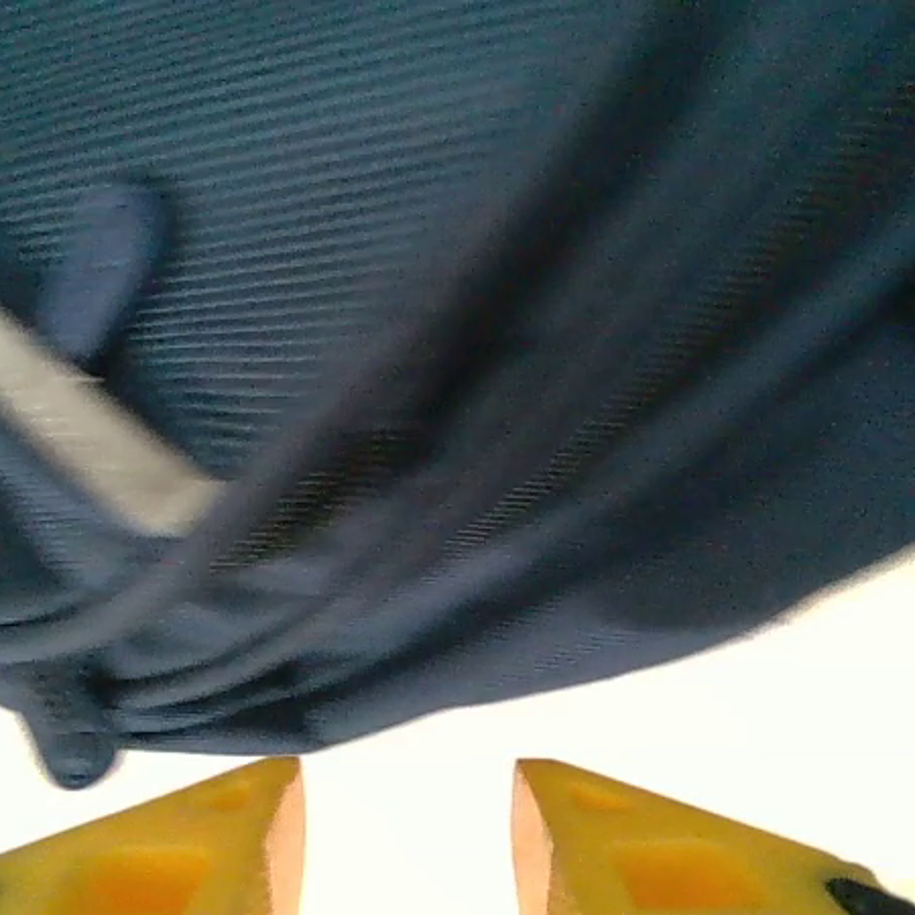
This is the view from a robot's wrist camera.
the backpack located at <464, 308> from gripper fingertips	5.7cm
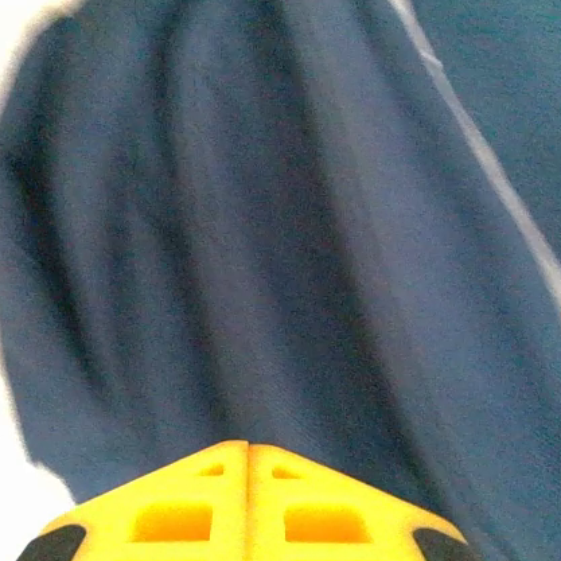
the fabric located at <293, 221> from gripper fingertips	10.1cm
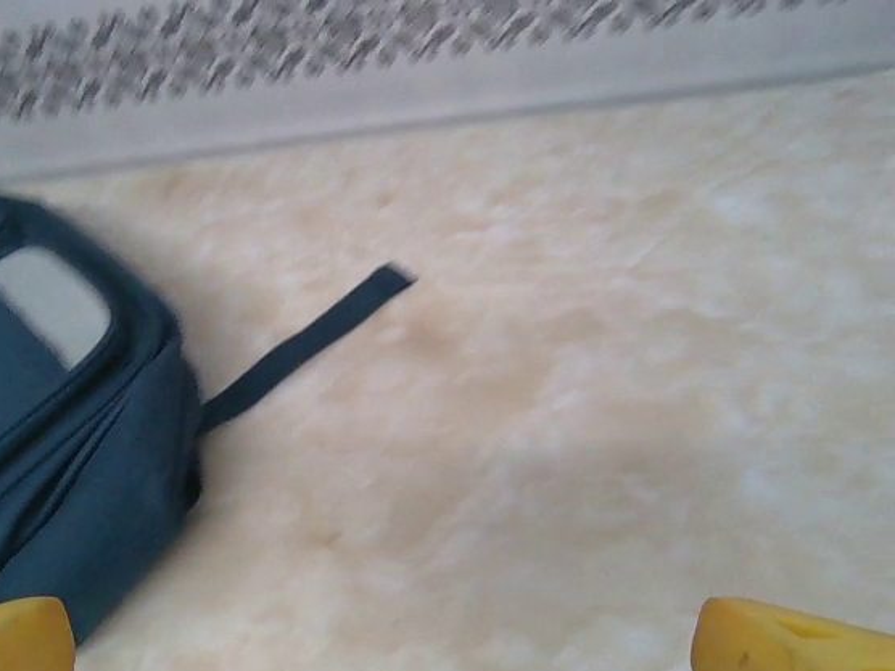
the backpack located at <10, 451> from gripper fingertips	24.5cm
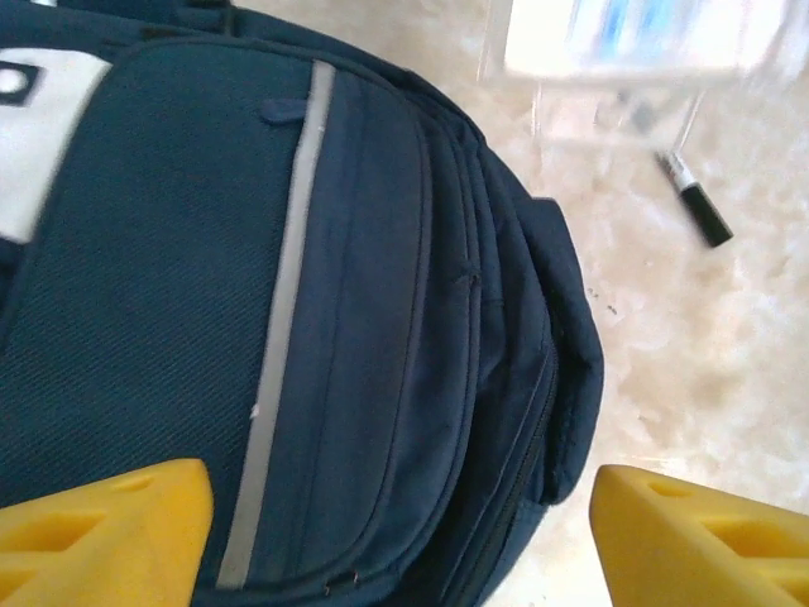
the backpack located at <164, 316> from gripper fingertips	14.6cm
